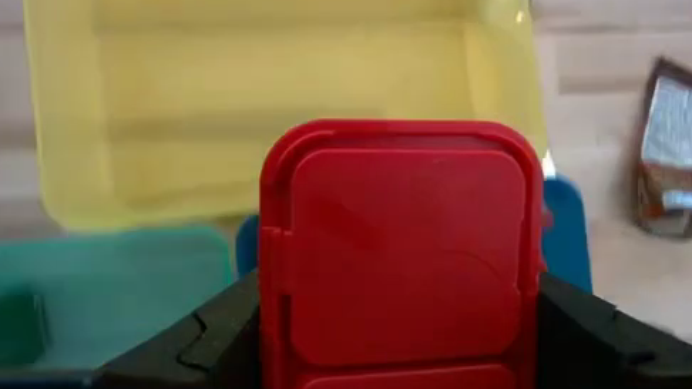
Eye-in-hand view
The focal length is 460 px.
Is point (610, 203) less than 700 millimetres from the camera? Reply YES or NO.
YES.
So how far away from us is point (261, 321) in this picture? Measure in millimeters. A rough figure will do. Say it as you would aloud.
Seventy-six millimetres.
Depth check: which is nearer the camera, point (46, 61) or point (486, 319)?
Point (486, 319).
